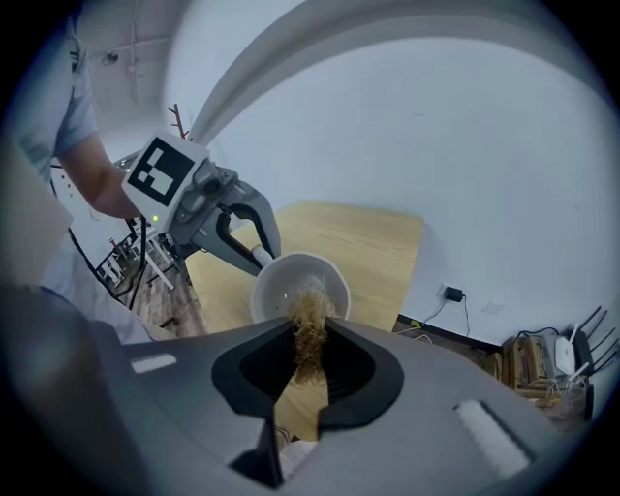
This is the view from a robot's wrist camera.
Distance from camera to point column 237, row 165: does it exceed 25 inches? Yes.
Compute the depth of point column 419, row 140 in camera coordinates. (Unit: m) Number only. 0.32
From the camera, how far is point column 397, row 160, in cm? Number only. 39
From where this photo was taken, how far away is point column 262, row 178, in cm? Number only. 87
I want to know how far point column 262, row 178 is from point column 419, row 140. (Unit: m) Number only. 0.85
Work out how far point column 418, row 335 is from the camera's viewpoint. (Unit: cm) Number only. 70
